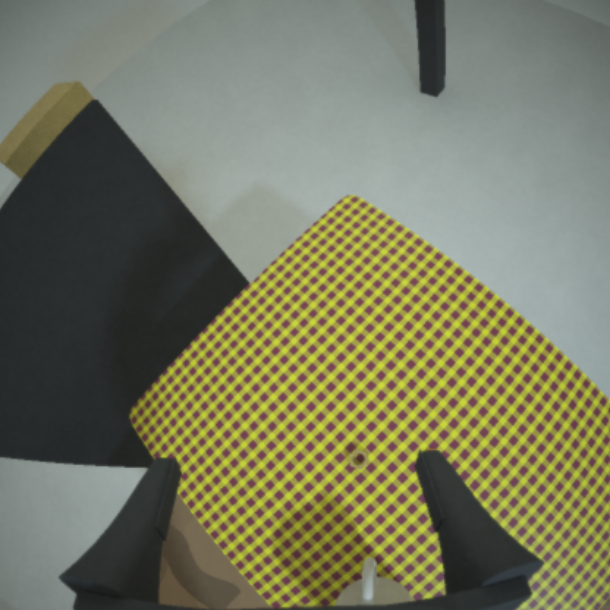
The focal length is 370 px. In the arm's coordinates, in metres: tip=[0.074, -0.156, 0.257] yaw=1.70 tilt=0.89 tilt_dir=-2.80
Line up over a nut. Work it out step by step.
Nut: pixel (354, 464)
Going straight down, the gripper lands at: (366, 460)
Offset right in the picture: about -0.013 m
Offset up in the picture: about -0.004 m
Picture right, in the arm's axes = (cos(yaw), sin(yaw)) = (cos(1.70), sin(1.70)) = (-0.129, 0.992)
Picture up, in the arm's axes = (-sin(yaw), cos(yaw)) = (-0.992, -0.129)
Move = offset right * picture right + offset up * picture up = -0.013 * (-0.129, 0.992) + (-0.004) * (-0.992, -0.129) = (0.006, -0.012) m
Goal = tip + move = (0.074, -0.156) + (0.006, -0.012) = (0.080, -0.168) m
Length of the move = sqrt(0.006^2 + (-0.012)^2) = 0.013 m
Lined up already (within 0.02 m)? 0.013 < 0.02, so yes
